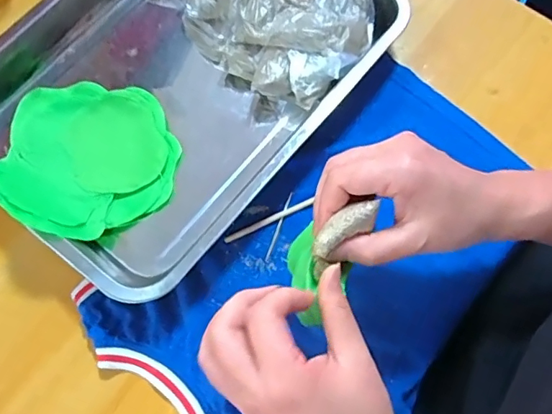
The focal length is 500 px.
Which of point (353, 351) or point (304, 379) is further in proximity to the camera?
point (353, 351)

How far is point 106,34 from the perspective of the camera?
48.8 cm

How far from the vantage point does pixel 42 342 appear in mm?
385

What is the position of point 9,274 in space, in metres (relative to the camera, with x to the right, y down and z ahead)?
(-0.219, 0.056, 0.408)

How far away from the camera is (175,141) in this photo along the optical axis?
16.97 inches

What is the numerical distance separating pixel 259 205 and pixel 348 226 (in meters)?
0.138

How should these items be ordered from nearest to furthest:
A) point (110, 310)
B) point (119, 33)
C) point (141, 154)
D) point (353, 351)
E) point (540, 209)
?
point (353, 351) < point (540, 209) < point (110, 310) < point (141, 154) < point (119, 33)

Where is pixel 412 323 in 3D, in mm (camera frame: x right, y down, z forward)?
(105, 90, 377)

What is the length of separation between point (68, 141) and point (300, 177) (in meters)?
0.200

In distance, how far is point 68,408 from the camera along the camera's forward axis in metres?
0.369

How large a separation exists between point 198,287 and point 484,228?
0.701 feet

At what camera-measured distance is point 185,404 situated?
36.2 cm

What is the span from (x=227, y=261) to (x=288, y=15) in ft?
0.721

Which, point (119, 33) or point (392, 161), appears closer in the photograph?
point (392, 161)

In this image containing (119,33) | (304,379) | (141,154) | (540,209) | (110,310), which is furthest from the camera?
(119,33)

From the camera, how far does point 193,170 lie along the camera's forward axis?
0.424 metres

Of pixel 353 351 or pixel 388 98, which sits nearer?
pixel 353 351

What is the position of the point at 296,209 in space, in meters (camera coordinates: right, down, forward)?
(0.017, 0.002, 0.409)

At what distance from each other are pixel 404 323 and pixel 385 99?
0.660 ft

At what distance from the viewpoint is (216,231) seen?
1.200 ft

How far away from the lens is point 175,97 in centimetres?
45.4

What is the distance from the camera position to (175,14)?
1.626 feet

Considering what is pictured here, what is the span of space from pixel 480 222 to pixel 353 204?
0.075 m
